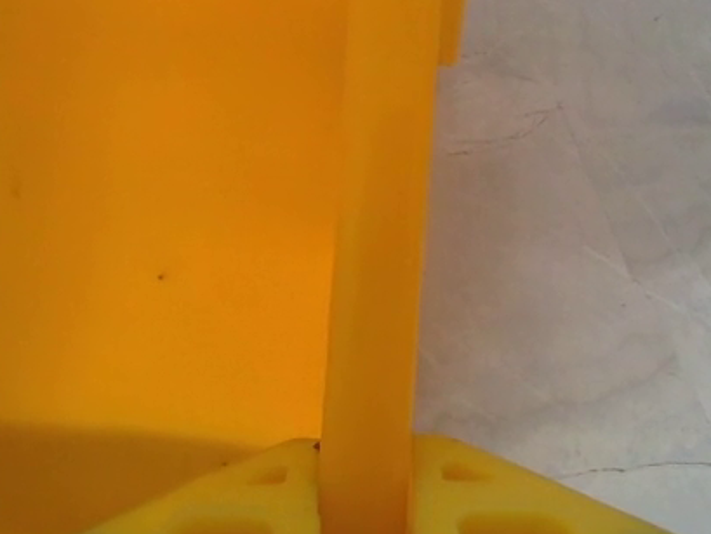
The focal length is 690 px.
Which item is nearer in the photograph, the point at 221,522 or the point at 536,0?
the point at 221,522

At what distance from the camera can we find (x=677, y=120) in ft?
0.47

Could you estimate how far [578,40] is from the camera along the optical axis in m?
0.14

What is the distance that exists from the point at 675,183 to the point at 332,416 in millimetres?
105

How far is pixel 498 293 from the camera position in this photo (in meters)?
0.15

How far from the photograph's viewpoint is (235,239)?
15.6cm

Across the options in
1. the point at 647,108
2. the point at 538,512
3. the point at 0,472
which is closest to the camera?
the point at 538,512

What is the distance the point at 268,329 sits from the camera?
15.6cm

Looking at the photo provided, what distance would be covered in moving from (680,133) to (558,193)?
2.8 centimetres

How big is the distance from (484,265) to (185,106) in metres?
0.08

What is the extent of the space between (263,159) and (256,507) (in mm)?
95

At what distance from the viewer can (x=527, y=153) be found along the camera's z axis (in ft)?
0.48

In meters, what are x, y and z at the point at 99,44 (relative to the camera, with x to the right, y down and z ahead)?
(-0.059, -0.052, 0.155)

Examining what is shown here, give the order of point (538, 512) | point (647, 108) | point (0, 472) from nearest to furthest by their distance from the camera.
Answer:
point (538, 512) < point (647, 108) < point (0, 472)

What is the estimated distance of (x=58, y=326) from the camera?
162 mm

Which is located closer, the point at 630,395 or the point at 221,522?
the point at 221,522

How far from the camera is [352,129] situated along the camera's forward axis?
0.07m

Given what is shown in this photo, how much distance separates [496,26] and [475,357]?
0.07 meters

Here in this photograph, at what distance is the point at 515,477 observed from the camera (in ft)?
0.26

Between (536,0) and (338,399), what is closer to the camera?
(338,399)

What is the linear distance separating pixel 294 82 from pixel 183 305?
0.06 m

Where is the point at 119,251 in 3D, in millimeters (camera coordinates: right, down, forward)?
(-55, -4, 159)

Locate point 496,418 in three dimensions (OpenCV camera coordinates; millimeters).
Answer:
(31, 33, 154)
